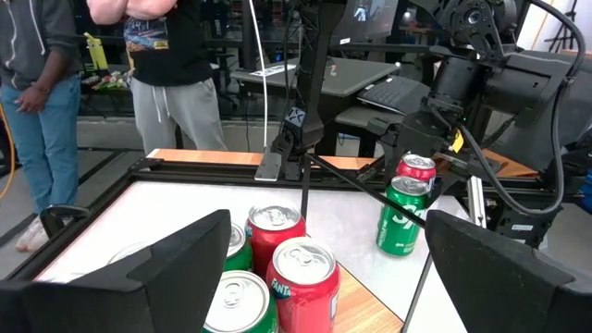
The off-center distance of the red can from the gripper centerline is 16.8cm to the right.
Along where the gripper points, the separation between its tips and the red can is 32.6cm.
